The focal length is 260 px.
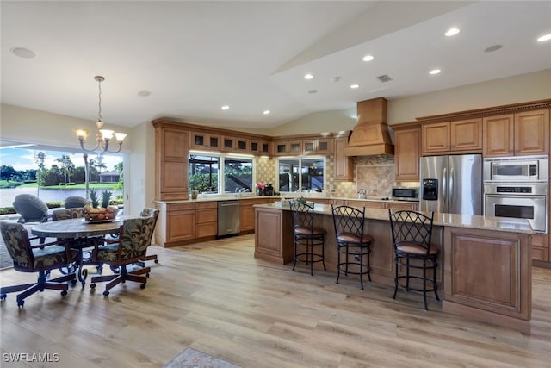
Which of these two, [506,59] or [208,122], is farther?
[208,122]

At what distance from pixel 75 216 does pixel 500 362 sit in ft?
18.1

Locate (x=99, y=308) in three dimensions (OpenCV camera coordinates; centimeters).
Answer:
(-188, 132, 277)

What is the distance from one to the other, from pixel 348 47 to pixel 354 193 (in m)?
3.70

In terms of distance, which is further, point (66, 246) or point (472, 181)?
point (472, 181)

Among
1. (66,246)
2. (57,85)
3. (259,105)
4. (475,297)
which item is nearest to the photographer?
(475,297)

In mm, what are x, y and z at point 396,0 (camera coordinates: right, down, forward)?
(1443, -2188, 3088)

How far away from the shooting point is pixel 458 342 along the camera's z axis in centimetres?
217

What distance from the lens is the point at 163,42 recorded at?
334 centimetres

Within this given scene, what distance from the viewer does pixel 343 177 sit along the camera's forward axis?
6375mm

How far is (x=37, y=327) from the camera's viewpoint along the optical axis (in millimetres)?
2381

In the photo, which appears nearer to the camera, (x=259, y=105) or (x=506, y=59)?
(x=506, y=59)

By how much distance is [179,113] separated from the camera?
557cm

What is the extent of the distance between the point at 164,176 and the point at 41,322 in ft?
11.1

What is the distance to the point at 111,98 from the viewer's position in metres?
4.55

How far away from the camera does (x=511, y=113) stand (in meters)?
4.24

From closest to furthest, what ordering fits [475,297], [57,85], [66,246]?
[475,297] < [66,246] < [57,85]

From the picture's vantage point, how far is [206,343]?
7.09ft

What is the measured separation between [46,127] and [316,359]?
5.61 m

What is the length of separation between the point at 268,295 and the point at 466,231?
2234mm

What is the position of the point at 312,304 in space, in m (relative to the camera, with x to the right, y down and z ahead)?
(0.41, 1.32, 2.84)

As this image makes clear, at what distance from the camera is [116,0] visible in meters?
2.63

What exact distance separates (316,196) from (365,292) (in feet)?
12.5
